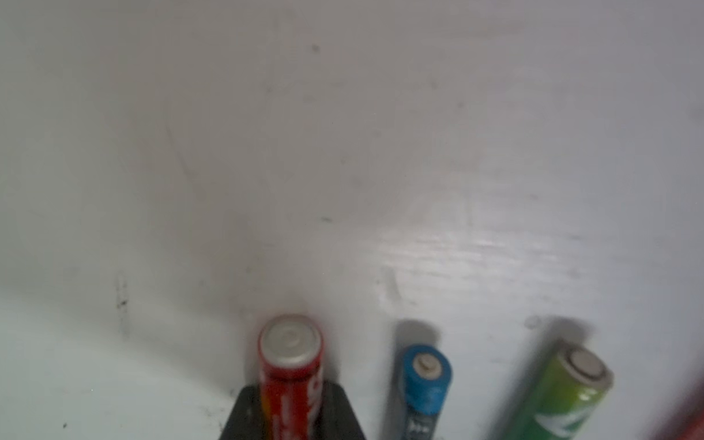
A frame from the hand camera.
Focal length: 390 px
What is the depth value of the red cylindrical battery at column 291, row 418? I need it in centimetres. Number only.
8.4
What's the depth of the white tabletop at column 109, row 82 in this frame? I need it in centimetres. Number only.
5.5
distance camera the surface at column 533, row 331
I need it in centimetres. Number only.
9.1
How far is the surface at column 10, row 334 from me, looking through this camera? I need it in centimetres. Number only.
8.2
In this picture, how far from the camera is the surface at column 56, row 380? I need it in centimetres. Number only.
9.2
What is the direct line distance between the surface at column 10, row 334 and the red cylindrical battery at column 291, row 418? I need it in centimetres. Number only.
6.8
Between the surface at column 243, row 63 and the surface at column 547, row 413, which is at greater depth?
surface at column 547, row 413
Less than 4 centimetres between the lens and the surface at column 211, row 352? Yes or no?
no
